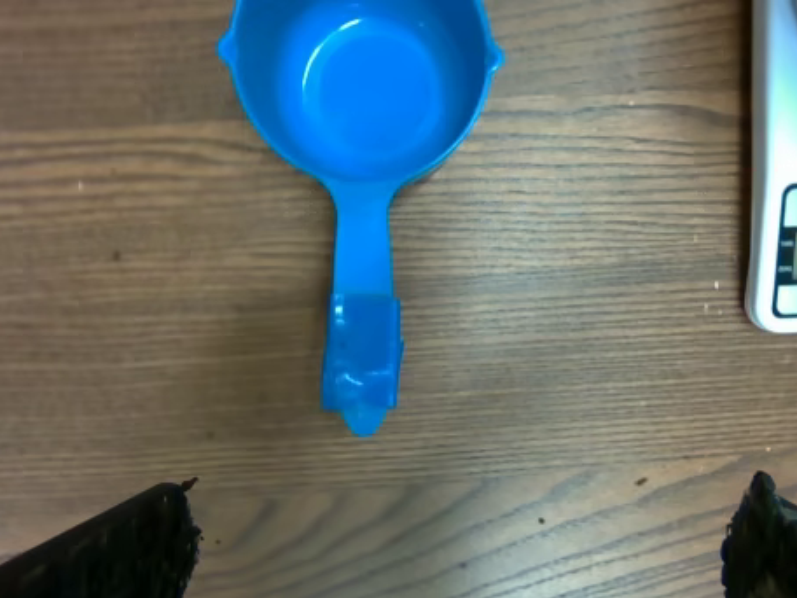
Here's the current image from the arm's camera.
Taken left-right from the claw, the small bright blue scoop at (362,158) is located 0.04 m to the left.
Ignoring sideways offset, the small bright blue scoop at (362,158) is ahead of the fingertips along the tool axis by 0.17 m.
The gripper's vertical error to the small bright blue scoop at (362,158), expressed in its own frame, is 0.03 m up.
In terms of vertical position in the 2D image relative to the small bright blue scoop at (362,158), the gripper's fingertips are further down.
